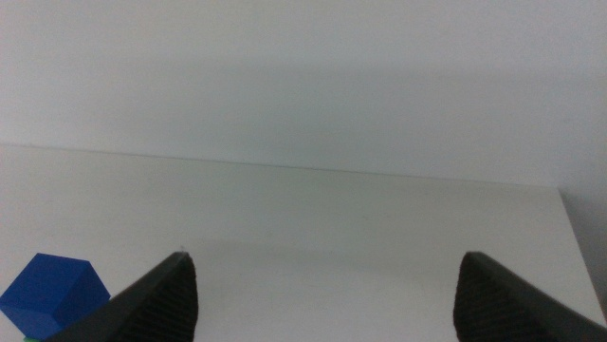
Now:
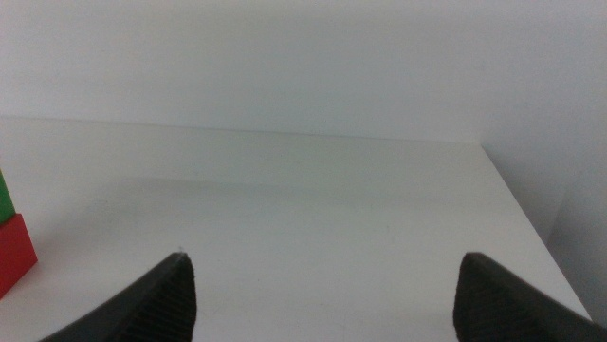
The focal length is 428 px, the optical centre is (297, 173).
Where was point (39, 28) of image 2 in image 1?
[115, 80]
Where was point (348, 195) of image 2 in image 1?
[421, 269]
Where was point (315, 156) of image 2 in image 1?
[386, 208]
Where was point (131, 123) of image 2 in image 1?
[206, 160]
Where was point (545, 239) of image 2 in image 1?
out of view
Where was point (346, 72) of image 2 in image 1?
[420, 120]
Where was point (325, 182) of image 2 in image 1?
[398, 249]
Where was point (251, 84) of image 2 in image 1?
[321, 129]
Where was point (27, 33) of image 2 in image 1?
[104, 85]
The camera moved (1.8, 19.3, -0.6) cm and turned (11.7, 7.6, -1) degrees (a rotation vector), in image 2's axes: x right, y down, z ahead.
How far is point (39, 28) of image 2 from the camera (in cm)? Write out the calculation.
Match in image 1: (115, 80)
Lens distortion: small
With the camera's turn undone = (115, 80) rotated by (-11.7, -7.6, 1) degrees = (50, 162)
Parallax in y = 162 - 28 = 134 px
Pixels from centre = 162 - 173 = -11 px
Depth = (focal length * move down - pixels from centre * move ahead) / parallax = (428 * 19.3 - (-11) * (-0.6)) / 134 = (8260.4 - 6.6) / 134 = 8253.8 / 134 = 61.6 cm
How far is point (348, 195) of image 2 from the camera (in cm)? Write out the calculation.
Match in image 1: (421, 269)
Lens distortion: small
With the camera's turn undone = (421, 269) rotated by (-11.7, -7.6, 1) degrees = (365, 364)
Parallax in y = 364 - 195 = 169 px
Pixels from centre = 364 - 173 = 191 px
Depth = (focal length * move down - pixels from centre * move ahead) / parallax = (428 * 19.3 - 191 * (-0.6)) / 169 = (8260.4 - (-114.6)) / 169 = 8375 / 169 = 49.6 cm
